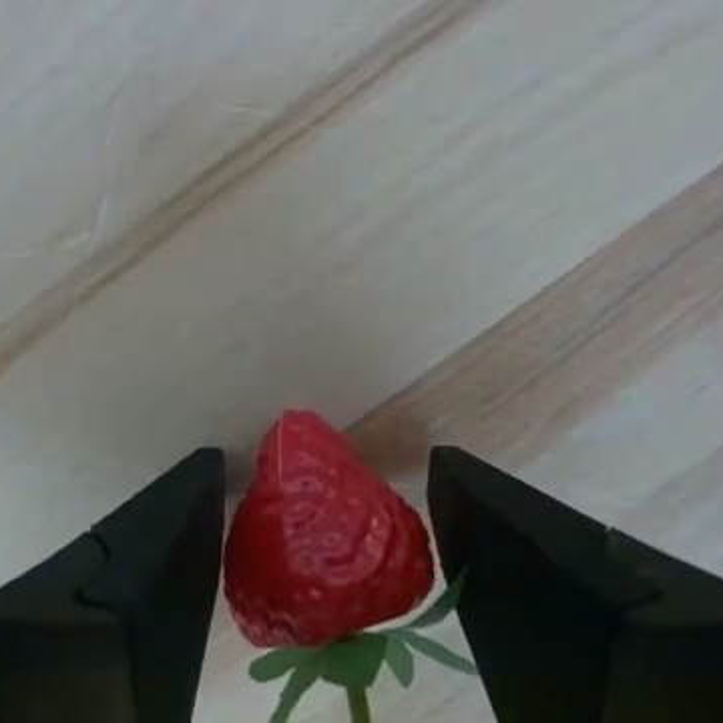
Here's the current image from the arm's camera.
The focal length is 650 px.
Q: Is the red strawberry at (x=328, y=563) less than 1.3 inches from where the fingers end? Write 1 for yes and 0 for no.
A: 1
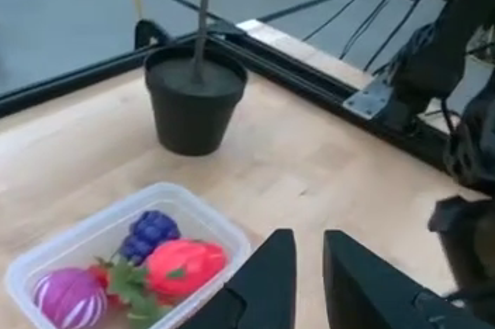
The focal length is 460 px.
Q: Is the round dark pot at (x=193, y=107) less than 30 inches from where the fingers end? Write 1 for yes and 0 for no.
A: 1
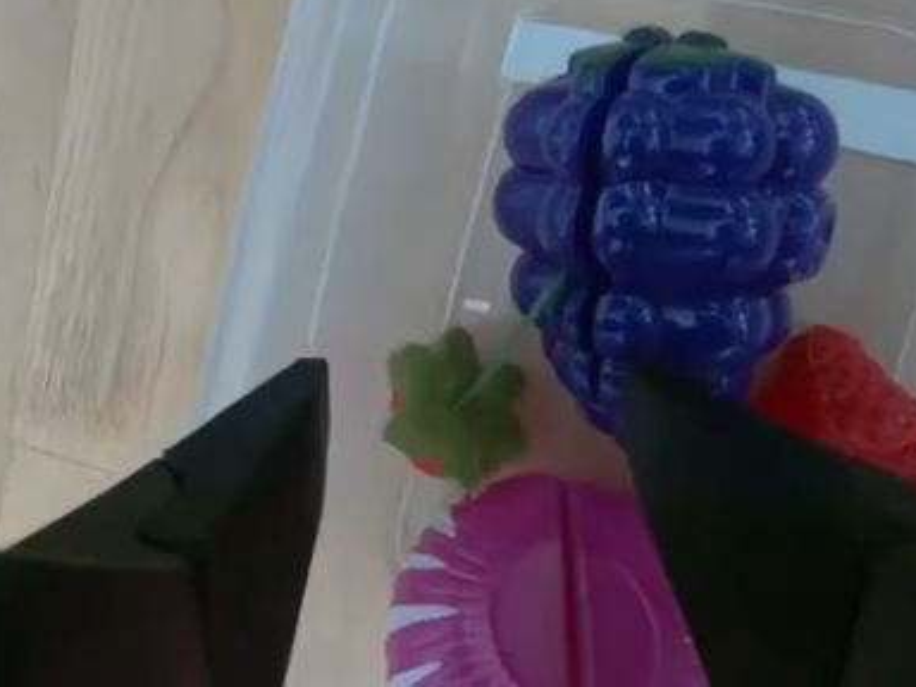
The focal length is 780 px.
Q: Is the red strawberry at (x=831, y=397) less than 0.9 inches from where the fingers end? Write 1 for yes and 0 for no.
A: 0
